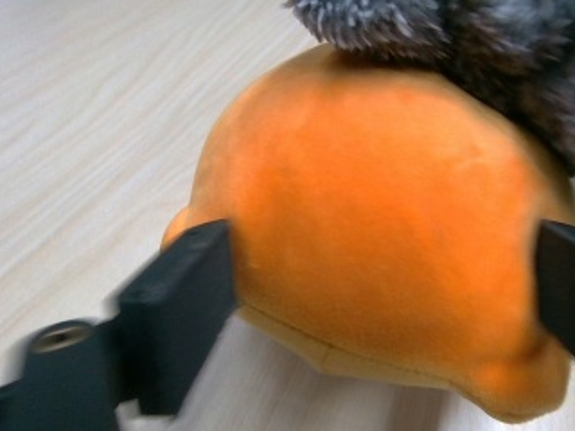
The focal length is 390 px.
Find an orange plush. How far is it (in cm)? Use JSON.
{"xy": [381, 189], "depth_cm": 7.8}
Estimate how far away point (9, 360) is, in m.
0.155
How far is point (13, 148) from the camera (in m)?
0.239
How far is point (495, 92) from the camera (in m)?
0.102
